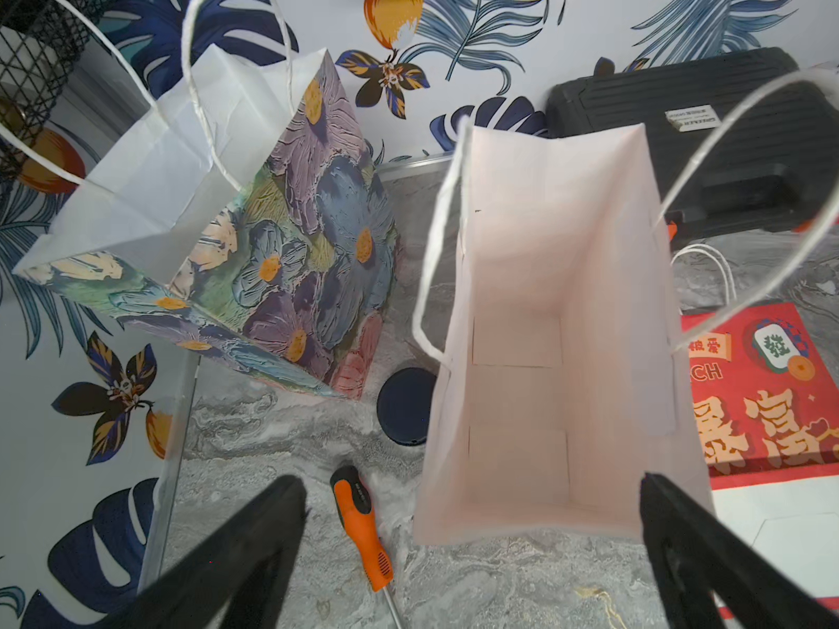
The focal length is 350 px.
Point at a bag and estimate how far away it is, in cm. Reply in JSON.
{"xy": [251, 269], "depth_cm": 22.8}
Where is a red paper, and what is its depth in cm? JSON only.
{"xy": [775, 420], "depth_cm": 37.5}
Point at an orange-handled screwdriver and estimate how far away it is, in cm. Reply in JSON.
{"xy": [352, 499], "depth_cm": 34.9}
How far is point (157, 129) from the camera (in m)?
0.253
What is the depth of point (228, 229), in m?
0.205
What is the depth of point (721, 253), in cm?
46.7
